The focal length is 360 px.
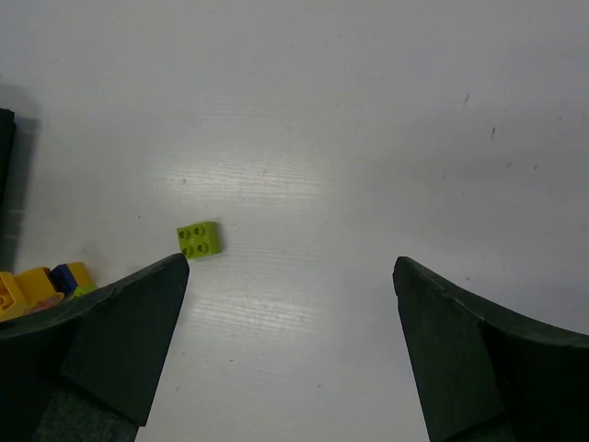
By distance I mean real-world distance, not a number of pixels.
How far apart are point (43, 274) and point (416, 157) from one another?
364 mm

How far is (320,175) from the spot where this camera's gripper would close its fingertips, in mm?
193

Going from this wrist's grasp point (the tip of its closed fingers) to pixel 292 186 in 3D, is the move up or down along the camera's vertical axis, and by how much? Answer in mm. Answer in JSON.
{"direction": "up", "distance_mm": 49}

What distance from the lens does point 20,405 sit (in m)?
0.07

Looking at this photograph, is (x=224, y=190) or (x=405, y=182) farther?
(x=224, y=190)

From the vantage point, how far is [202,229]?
0.34 metres

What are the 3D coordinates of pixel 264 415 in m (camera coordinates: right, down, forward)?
(-0.035, 0.187, 0.341)

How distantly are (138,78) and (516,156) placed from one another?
0.37 meters

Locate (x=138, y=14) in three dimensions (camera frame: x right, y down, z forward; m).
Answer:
(-0.172, -0.217, 0.378)

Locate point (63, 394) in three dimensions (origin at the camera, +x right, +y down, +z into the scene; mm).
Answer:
(-50, 37, 75)

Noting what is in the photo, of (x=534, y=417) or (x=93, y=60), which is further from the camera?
(x=93, y=60)

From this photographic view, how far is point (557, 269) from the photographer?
0.941 feet

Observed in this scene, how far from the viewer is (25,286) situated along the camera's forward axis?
324mm

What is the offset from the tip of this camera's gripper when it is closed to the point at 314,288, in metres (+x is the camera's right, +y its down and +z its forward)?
(0.017, 0.045, 0.182)

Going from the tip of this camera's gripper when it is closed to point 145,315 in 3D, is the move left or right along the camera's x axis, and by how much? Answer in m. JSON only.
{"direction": "left", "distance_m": 0.044}

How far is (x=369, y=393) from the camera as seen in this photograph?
1.047ft

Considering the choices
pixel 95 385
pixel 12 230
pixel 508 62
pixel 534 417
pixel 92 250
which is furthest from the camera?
pixel 12 230

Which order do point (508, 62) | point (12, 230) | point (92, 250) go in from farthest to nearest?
point (12, 230) → point (92, 250) → point (508, 62)

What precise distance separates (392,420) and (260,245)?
19.5 cm

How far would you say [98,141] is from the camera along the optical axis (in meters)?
0.39

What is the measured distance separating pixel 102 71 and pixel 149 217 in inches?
6.68

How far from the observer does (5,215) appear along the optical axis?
16.30 inches

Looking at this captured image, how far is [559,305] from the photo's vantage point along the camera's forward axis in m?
0.29

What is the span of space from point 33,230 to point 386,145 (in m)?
0.40

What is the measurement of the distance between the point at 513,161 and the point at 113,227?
38.8 centimetres

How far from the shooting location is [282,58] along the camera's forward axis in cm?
34.1

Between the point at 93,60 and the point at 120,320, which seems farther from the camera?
the point at 93,60
